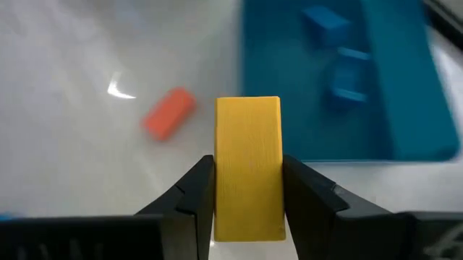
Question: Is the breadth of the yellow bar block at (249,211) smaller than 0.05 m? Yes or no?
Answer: Yes.

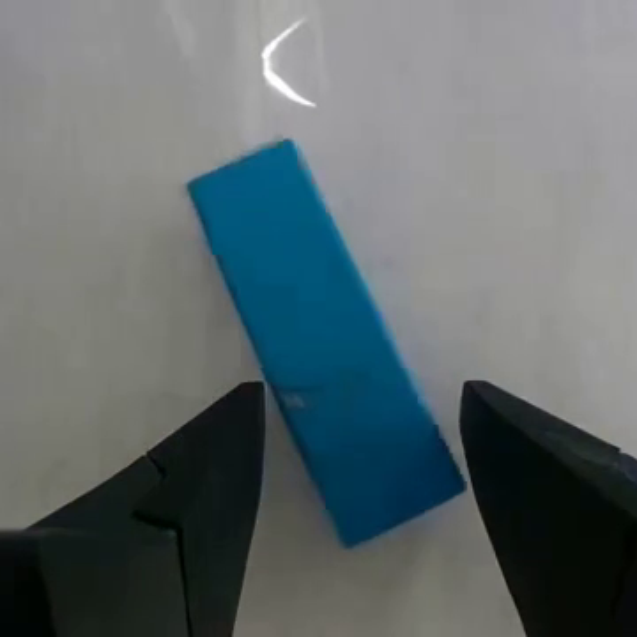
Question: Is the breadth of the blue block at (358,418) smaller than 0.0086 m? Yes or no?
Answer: No.

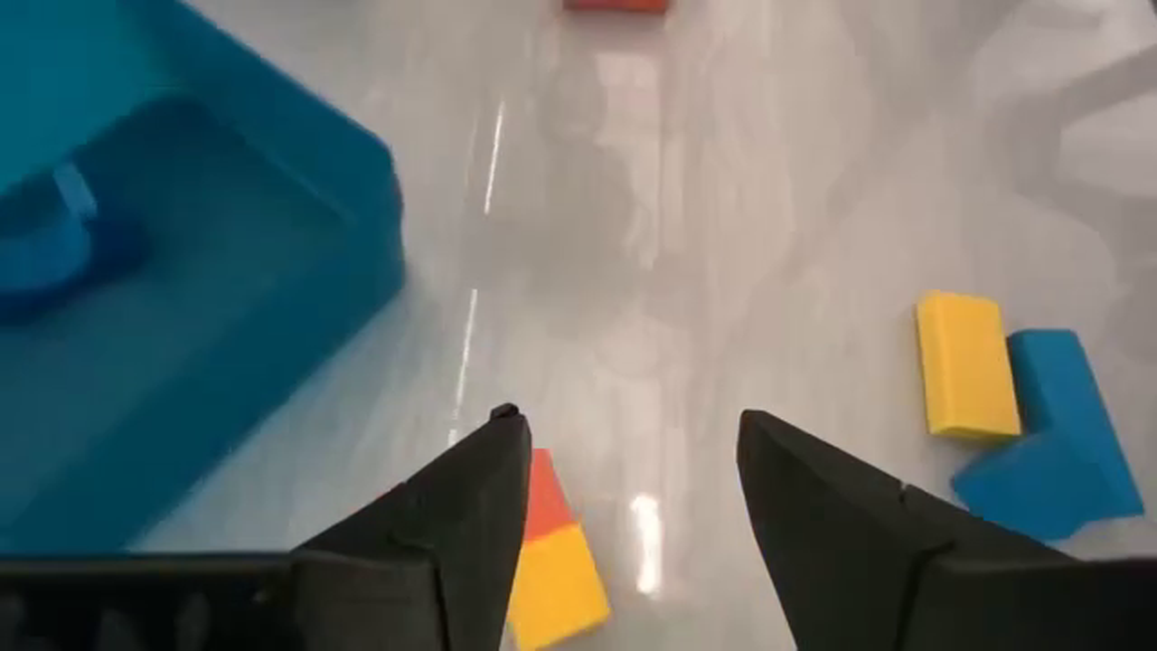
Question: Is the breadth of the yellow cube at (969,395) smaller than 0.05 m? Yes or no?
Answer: Yes.

